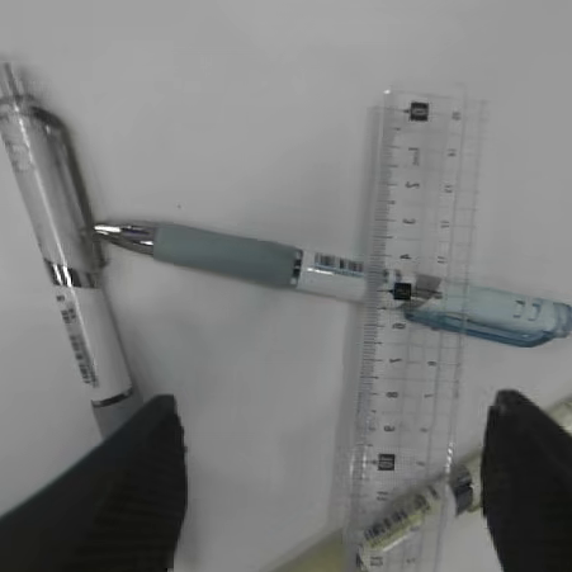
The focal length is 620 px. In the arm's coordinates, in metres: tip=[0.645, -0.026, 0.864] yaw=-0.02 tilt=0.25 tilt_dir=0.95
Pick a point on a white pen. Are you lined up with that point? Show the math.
White pen: at (70, 317)
Going straight down, the gripper lands at: (297, 317)
Error right in the picture ≈ -0.061 m
Error up in the picture ≈ 0.004 m
Picture right, in the arm's axes = (cos(yaw), sin(yaw)) = (cos(-0.02), sin(-0.02)) = (1.000, -0.020)
Picture up, in the arm's axes = (-sin(yaw), cos(yaw)) = (0.020, 1.000)
Move = error right × picture right + error up × picture up = -0.061 × (1.000, -0.020) + 0.004 × (0.020, 1.000) = (-0.061, 0.005) m
Target = tip + move = (0.645, -0.026) + (-0.061, 0.005) = (0.584, -0.021) m
Length of the move = √((-0.061)² + 0.005²) = 0.061 m
Lined up (within 0.02 m)? 0.061 ≥ 0.02, so no
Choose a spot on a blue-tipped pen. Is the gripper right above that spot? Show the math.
Blue-tipped pen: at (349, 270)
Going straight down, the gripper lands at: (297, 317)
Error right in the picture ≈ 0.015 m
Error up in the picture ≈ 0.015 m
Picture right, in the arm's axes = (cos(yaw), sin(yaw)) = (cos(-0.02), sin(-0.02)) = (1.000, -0.020)
Picture up, in the arm's axes = (-sin(yaw), cos(yaw)) = (0.020, 1.000)
Move = error right × picture right + error up × picture up = 0.015 × (1.000, -0.020) + 0.015 × (0.020, 1.000) = (0.015, 0.015) m
Target = tip + move = (0.645, -0.026) + (0.015, 0.015) = (0.660, -0.011) m
Length of the move = √(0.015² + 0.015²) = 0.021 m
Lined up (within 0.02 m)? 0.021 ≥ 0.02, so no
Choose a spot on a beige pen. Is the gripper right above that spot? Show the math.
Beige pen: at (412, 514)
Going straight down, the gripper lands at: (297, 317)
Error right in the picture ≈ 0.033 m
Error up in the picture ≈ -0.058 m
Picture right, in the arm's axes = (cos(yaw), sin(yaw)) = (cos(-0.02), sin(-0.02)) = (1.000, -0.020)
Picture up, in the arm's axes = (-sin(yaw), cos(yaw)) = (0.020, 1.000)
Move = error right × picture right + error up × picture up = 0.033 × (1.000, -0.020) + (-0.058) × (0.020, 1.000) = (0.032, -0.059) m
Target = tip + move = (0.645, -0.026) + (0.032, -0.059) = (0.677, -0.085) m
Length of the move = √(0.032² + (-0.059)²) = 0.067 m
Lined up (within 0.02 m)? 0.067 ≥ 0.02, so no
